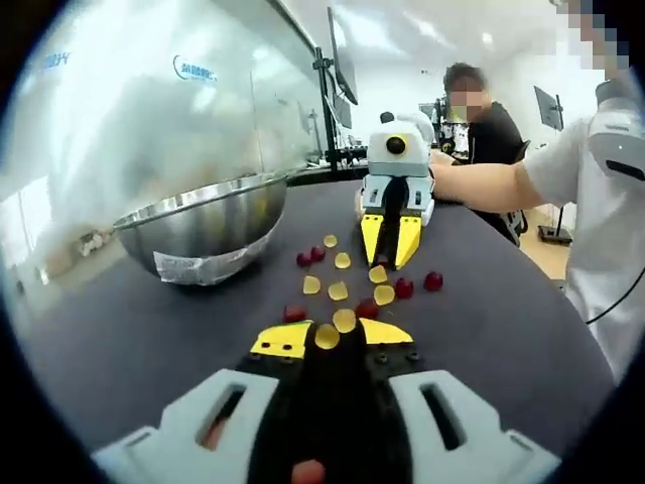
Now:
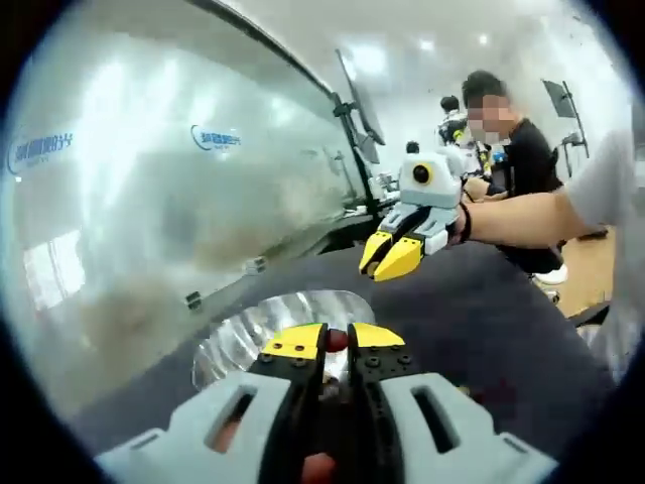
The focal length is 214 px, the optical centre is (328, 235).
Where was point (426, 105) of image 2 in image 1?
[415, 83]
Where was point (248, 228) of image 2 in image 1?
[208, 156]
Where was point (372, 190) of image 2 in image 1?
[336, 145]
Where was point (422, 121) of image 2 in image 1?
[406, 97]
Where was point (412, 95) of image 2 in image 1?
[401, 71]
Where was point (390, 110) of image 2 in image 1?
[375, 80]
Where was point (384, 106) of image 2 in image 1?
[369, 75]
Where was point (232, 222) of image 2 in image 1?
[194, 147]
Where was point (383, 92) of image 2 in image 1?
[372, 62]
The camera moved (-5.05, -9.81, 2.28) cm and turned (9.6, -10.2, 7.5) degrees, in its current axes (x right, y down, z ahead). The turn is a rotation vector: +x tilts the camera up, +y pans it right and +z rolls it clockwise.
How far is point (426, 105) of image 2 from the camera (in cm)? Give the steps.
In image 1: (415, 83)
Lens distortion: too large to triangulate
Depth ~ 282.0 cm
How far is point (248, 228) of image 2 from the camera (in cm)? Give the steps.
In image 1: (208, 156)
Lens distortion: too large to triangulate
Depth ~ 78.8 cm
